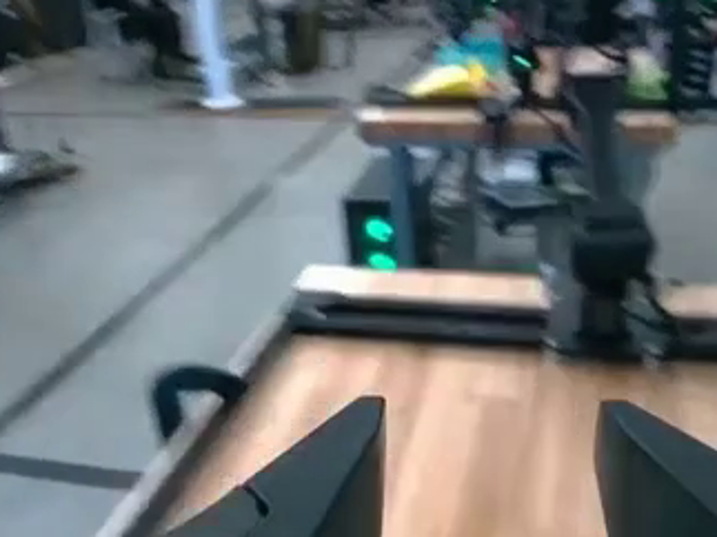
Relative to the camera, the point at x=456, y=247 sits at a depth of nine feet.
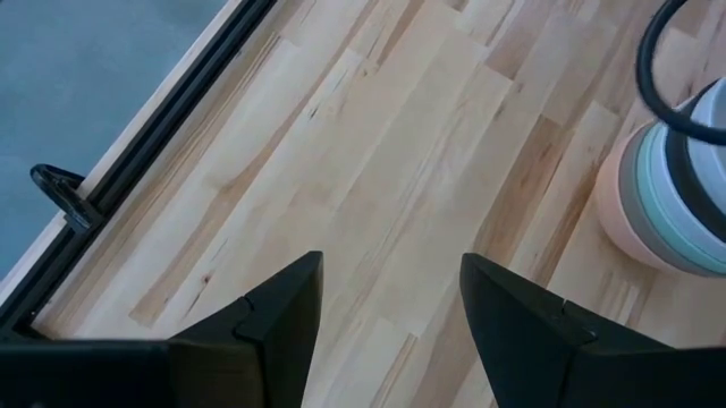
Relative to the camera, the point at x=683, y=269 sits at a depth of one foot.
